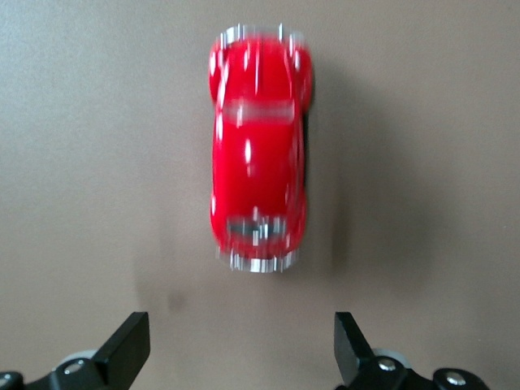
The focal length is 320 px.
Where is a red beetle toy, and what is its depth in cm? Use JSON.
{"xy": [261, 67], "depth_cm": 11.9}
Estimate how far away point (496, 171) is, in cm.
16.0
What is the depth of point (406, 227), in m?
0.164
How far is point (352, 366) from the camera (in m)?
0.118
